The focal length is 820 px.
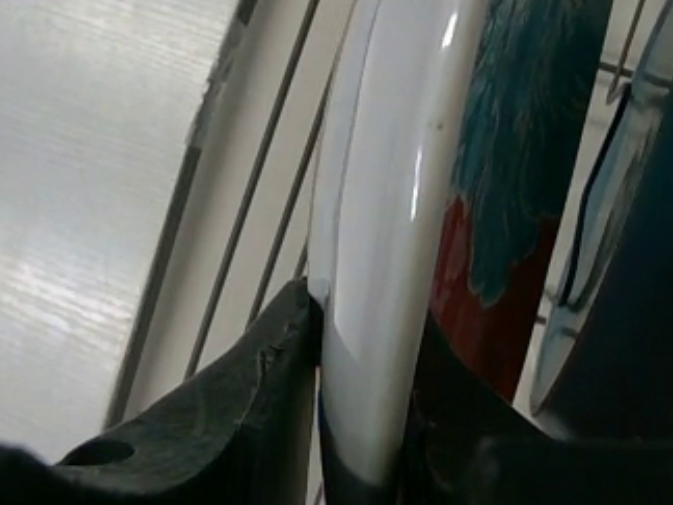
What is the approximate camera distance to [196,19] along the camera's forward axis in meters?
0.425

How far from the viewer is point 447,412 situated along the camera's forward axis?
8.7cm

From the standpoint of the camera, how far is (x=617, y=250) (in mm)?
183

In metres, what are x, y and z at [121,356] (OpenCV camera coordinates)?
(-0.113, 0.054, 0.443)

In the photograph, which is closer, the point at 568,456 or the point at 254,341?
the point at 568,456

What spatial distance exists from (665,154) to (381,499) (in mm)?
111

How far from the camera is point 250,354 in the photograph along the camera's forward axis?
4.26 inches

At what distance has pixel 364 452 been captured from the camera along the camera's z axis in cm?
10.2

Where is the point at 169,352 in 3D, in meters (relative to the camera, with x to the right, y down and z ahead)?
(-0.081, 0.048, 0.408)

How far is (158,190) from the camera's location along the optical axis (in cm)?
43.4

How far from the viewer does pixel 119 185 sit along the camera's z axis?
1.440ft

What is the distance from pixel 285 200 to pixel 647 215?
0.232 m

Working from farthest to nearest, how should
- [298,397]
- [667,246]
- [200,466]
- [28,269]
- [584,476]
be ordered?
[28,269], [667,246], [298,397], [200,466], [584,476]

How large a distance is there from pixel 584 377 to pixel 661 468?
0.164m

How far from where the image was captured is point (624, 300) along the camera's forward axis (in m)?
0.180

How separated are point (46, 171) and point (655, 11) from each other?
319 mm

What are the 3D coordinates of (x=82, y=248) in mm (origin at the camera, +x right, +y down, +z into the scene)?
(-136, -3, 446)

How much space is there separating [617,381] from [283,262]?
0.226 metres

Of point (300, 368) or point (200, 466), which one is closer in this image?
point (200, 466)

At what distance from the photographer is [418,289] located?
0.099 m

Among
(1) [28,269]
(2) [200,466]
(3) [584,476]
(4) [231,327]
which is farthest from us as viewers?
(1) [28,269]

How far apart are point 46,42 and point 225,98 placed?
122 mm

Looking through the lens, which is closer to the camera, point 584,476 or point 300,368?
point 584,476
